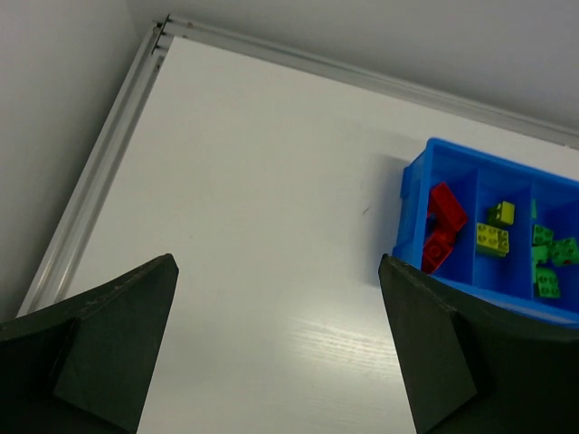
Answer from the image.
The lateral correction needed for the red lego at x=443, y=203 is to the right.
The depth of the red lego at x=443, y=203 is 48.0 centimeters.
